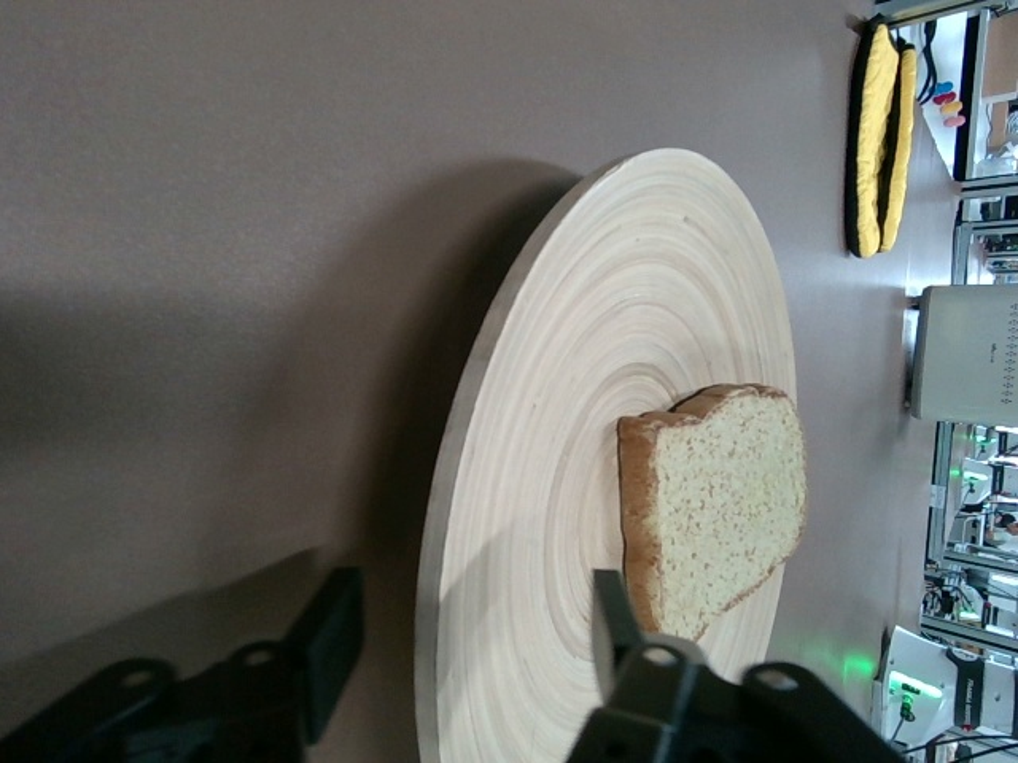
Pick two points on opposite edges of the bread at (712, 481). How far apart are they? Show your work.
Real size ≈ 11.4 cm
Endpoints: (708, 389), (719, 614)
Apparent size = √((719 − 708)² + (614 − 389)²) = 225 px
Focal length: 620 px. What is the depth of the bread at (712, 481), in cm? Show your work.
Distance = focal length × real size / apparent size = 620 × 11.4 / 225 = 31.4 cm
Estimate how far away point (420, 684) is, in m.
0.154
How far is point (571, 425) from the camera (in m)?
0.238
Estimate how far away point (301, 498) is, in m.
0.166
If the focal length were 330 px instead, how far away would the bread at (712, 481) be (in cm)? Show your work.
Distance = focal length × real size / apparent size = 330 × 11.4 / 225 = 16.7 cm
